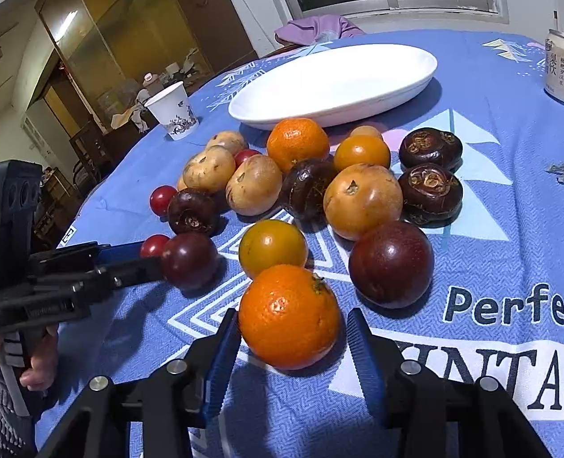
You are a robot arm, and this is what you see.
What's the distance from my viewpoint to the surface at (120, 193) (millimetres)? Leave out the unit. 362
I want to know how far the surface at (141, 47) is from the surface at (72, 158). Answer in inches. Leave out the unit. 111.8
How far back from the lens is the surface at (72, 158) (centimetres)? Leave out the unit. 298.0
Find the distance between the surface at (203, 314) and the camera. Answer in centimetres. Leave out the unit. 16.3
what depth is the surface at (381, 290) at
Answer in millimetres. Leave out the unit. 107
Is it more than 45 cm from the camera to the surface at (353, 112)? Nope
